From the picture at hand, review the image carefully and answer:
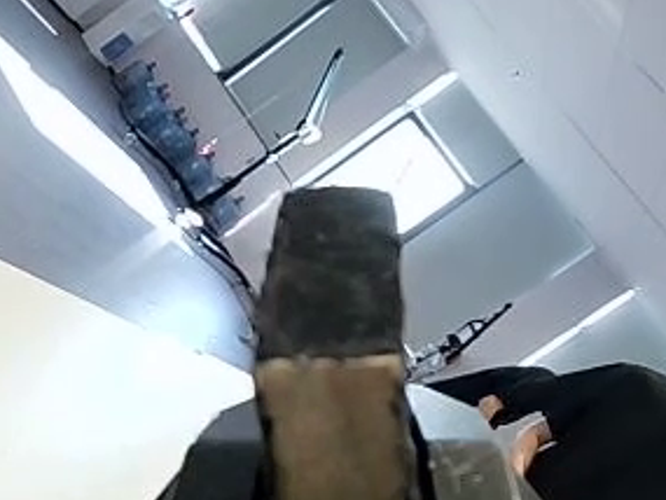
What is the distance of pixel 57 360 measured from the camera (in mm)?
577

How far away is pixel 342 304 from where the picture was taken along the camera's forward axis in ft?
0.23

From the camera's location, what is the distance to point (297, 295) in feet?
0.23

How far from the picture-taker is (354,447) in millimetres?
66

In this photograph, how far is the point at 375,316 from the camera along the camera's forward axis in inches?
2.66

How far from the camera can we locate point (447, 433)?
0.249ft

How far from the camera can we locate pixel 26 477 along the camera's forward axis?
43.2 cm

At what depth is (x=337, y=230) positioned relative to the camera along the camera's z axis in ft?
0.26

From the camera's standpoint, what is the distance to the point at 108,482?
0.51 meters
